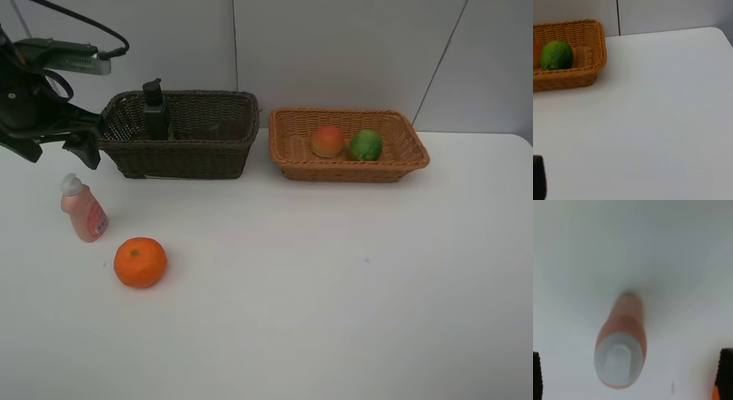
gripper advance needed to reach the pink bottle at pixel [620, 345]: 3.8 centimetres
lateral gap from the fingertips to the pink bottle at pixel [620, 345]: left 0.3 centimetres
